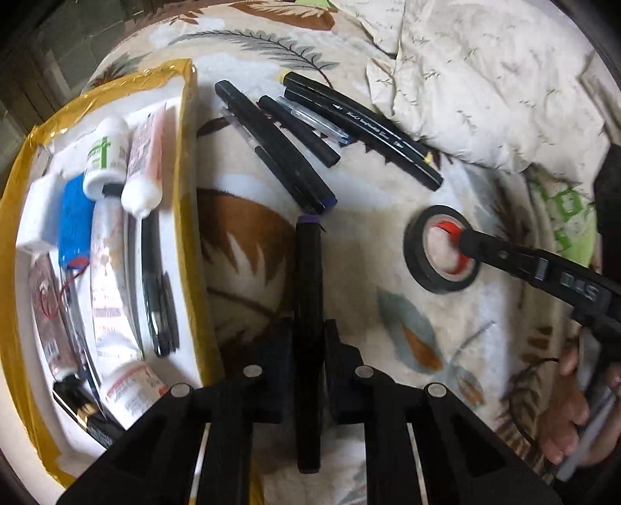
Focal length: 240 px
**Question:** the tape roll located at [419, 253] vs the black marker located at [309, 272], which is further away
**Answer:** the tape roll

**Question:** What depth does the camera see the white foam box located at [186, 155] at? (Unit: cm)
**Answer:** 9.7 cm

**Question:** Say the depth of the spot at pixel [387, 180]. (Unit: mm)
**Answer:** 162 mm

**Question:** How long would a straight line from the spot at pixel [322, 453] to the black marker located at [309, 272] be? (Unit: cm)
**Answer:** 11.0 cm

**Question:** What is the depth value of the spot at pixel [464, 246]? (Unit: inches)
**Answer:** 5.4 in

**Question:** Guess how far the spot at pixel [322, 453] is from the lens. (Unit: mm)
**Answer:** 110 mm

